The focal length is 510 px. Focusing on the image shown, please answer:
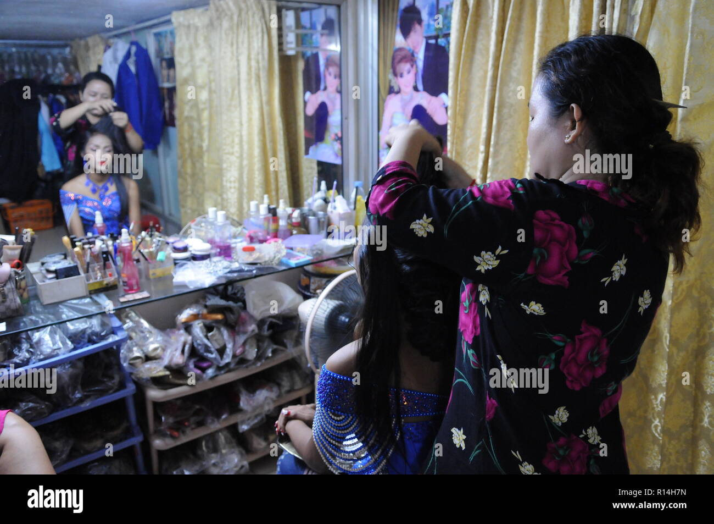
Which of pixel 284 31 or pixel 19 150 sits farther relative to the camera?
pixel 284 31

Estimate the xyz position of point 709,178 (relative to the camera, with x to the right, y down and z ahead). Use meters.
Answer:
(0.97, -0.23, 1.40)

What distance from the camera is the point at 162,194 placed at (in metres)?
1.76

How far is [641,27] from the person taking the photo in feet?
4.62

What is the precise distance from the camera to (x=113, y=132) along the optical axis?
162 cm

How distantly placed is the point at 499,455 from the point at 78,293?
1.30 m

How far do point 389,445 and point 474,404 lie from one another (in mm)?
290

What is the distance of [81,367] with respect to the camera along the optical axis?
159 cm

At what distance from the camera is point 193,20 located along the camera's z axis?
5.67 feet

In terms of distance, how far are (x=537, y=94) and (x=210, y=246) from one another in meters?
1.34

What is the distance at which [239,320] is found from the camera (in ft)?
6.26

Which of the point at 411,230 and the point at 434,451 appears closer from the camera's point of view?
the point at 411,230

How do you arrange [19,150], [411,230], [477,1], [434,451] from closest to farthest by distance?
1. [411,230]
2. [434,451]
3. [19,150]
4. [477,1]

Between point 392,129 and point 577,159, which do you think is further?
point 392,129

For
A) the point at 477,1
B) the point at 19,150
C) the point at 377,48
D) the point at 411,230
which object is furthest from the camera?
the point at 377,48

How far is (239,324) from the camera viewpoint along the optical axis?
1904 millimetres

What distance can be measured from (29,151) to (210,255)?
632 millimetres

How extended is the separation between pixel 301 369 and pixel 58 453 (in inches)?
34.6

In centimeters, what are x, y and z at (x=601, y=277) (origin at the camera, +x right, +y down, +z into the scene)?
(37, 2, 78)

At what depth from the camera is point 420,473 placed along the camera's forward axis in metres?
1.08

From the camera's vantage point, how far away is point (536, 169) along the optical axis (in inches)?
34.8

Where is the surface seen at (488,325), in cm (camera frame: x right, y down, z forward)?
(22, 11, 86)

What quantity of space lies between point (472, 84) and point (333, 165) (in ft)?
2.31
